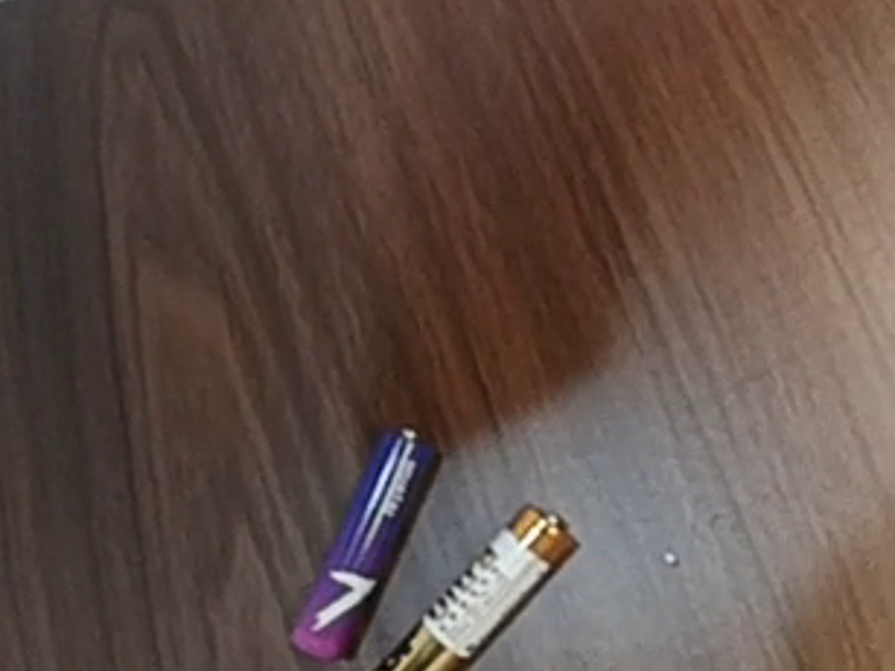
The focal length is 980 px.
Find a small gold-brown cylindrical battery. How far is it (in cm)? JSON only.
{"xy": [529, 552], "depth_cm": 15.9}
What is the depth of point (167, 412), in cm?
20.1
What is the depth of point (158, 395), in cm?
20.3
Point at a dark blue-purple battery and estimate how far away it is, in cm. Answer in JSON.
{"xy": [397, 474], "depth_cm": 17.2}
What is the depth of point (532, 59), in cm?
19.7
